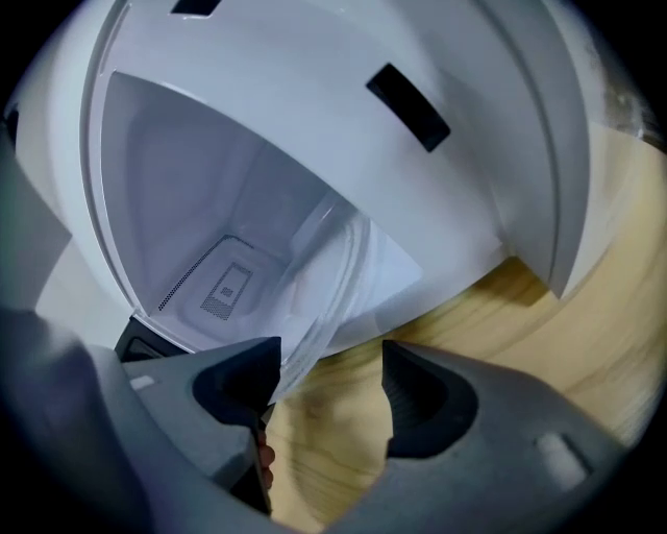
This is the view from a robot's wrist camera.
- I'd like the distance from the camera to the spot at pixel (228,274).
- 32.0 centimetres
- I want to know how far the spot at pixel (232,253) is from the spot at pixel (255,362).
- 36.3 centimetres
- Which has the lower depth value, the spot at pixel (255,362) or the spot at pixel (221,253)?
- the spot at pixel (255,362)
